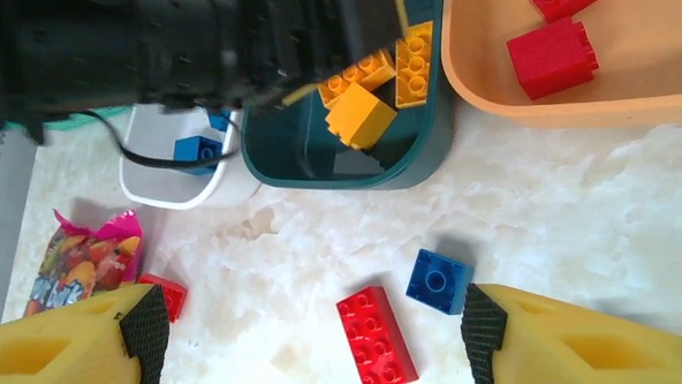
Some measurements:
[request] Which of left or right would make the claim 'the blue brick at (439,279) isn't on the gripper's ___' the truth, judging by the camera view?
[reply] left
[request] In a NumPy image array indexed as img[row, col] with row 0 at the top, is the row index of the red brick at (373,339) smaller than that of the blue brick at (439,279)?
[reply] no
